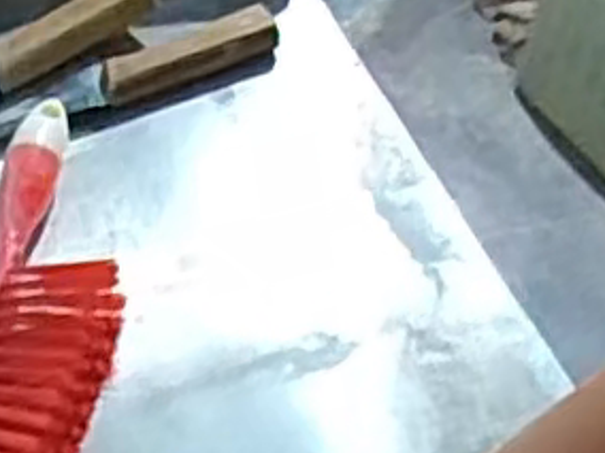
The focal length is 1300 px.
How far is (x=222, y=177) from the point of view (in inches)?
29.05

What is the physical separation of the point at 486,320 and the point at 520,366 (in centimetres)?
3.2

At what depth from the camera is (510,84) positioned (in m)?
1.871

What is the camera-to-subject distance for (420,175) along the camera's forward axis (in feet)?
2.443

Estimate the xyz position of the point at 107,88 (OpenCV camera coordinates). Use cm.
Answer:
(-11.4, -8.0, 75.7)

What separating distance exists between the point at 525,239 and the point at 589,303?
0.412 feet

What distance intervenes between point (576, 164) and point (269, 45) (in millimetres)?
1038

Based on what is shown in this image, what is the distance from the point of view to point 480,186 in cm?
177.3

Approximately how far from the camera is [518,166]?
1775 mm

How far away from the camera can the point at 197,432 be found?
617mm

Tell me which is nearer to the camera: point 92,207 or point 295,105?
point 92,207

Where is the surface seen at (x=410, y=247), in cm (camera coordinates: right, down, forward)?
(5.8, 1.2, 71.3)

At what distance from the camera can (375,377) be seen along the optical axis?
25.27 inches

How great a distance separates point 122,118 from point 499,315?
24.3 centimetres

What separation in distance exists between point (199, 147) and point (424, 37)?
1241 mm

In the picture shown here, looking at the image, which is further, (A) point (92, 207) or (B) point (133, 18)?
(B) point (133, 18)

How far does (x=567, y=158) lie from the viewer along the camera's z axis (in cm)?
177.5

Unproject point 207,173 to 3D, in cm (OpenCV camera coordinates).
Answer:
(-5.4, -3.0, 73.8)

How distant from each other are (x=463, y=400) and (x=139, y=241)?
19.1 cm

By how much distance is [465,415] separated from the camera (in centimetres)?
63.4
